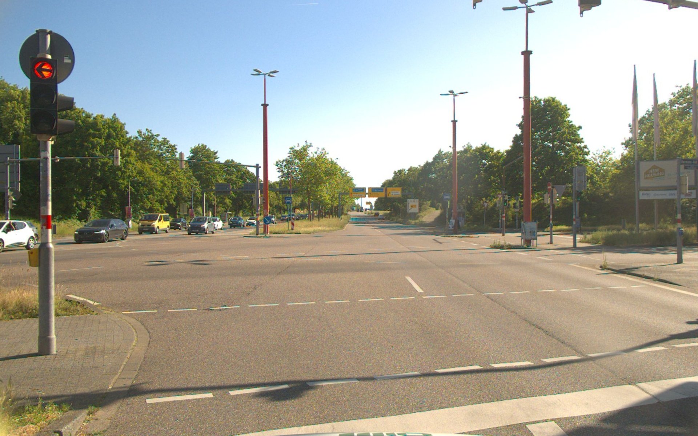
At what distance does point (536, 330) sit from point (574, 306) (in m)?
2.65

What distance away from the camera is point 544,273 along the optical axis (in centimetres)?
1625

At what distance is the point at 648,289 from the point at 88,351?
11553mm

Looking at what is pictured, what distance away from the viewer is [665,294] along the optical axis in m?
12.4

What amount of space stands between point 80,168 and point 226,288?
54987 mm

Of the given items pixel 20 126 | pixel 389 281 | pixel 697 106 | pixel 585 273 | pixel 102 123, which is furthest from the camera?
pixel 20 126

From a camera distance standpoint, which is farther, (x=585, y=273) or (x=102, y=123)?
(x=102, y=123)

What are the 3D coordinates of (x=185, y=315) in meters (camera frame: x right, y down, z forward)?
(-2.70, 1.54, 9.37)

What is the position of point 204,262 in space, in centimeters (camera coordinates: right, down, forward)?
(-501, 153, 1960)

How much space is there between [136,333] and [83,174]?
59.9 metres

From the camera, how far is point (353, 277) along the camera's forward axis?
49.3 feet

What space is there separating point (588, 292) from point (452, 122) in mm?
43888

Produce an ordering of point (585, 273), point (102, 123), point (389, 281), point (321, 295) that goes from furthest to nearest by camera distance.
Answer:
point (102, 123)
point (585, 273)
point (389, 281)
point (321, 295)

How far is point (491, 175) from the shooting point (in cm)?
7616

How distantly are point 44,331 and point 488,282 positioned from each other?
31.9 feet

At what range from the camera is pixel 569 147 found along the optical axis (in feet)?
223

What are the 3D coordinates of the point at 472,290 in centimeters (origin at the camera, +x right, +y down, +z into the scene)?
(252, 156, 1254)

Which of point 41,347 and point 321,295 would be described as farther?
point 321,295

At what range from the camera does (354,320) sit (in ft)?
29.5

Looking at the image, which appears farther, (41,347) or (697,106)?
(697,106)

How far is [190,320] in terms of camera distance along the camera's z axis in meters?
8.95

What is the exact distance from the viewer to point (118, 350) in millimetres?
6987

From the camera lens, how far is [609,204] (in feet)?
220
